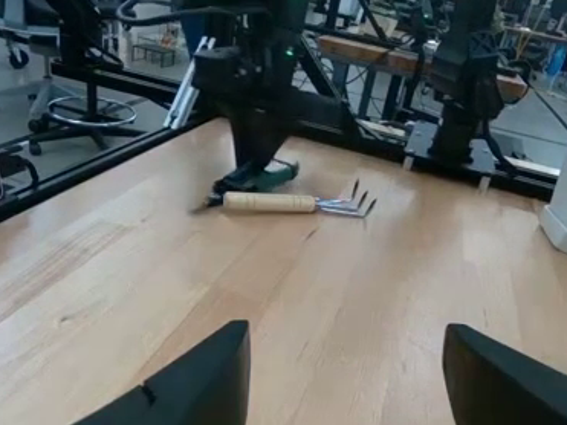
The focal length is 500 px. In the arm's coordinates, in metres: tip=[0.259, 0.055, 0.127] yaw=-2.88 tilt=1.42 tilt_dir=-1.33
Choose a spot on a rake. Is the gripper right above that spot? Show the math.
Rake: at (295, 205)
Spot straight below the gripper: below the image
Gap right in the image ≈ -0.002 m
Gap up in the image ≈ 0.374 m
Image right, in the arm's axes = (cos(yaw), sin(yaw)) = (cos(-2.88), sin(-2.88)) = (-0.966, -0.259)
Image up, in the arm's axes = (-sin(yaw), cos(yaw)) = (0.259, -0.966)
Move = gap right × image right + gap up × image up = -0.002 × (-0.966, -0.259) + 0.374 × (0.259, -0.966) = (0.099, -0.361) m
Target = tip + move = (0.259, 0.055) + (0.099, -0.361) = (0.358, -0.306) m
Distance to move = √(0.099² + (-0.361)²) = 0.374 m
Lined up (within 0.02 m)? 0.374 ≥ 0.02, so no
